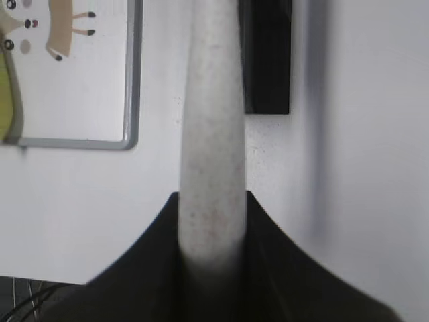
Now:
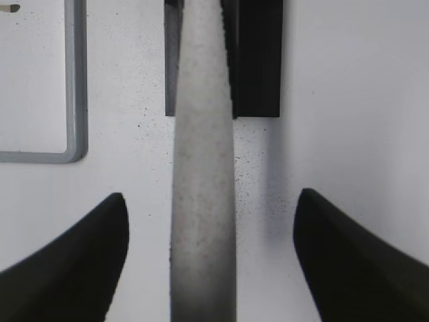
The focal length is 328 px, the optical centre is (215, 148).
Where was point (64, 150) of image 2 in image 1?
[121, 139]
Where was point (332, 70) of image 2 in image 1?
[333, 77]
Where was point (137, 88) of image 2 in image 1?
[178, 92]
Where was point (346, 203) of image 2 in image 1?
[347, 188]
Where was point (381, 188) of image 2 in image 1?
[377, 175]
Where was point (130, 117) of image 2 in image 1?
[171, 114]
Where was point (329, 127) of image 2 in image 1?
[331, 123]
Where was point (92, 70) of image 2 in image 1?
[145, 78]
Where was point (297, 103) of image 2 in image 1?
[304, 104]
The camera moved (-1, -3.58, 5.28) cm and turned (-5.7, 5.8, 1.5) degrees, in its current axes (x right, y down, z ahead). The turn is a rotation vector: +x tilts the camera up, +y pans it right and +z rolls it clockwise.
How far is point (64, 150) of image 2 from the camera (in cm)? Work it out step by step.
Same point in image 1: (121, 139)
Lens distortion: small
Without the rotation = (121, 139) rotated by (5.7, -5.8, -1.5) degrees = (82, 108)
Parallax in y = 108 - 150 = -42 px
Pixels from centre = 108 - 148 = -40 px
Depth = (focal length * move down - pixels from centre * move ahead) / parallax = (328 * (-3.58) - (-40) * 5.28) / (-42) = (-1174.24 - (-211.2)) / (-42) = -963.04 / (-42) = 22.9 cm
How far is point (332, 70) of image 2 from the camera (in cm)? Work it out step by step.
Same point in image 1: (333, 77)
Lens distortion: small
Without the rotation = (333, 77) rotated by (5.7, -5.8, -1.5) degrees = (297, 42)
Parallax in x = 297 - 332 = -35 px
Pixels from centre = 297 - 215 = 82 px
Depth = (focal length * move right - pixels from centre * move ahead) / parallax = (328 * (-1) - 82 * 5.28) / (-35) = (-328 - 432.96) / (-35) = -760.96 / (-35) = 21.7 cm
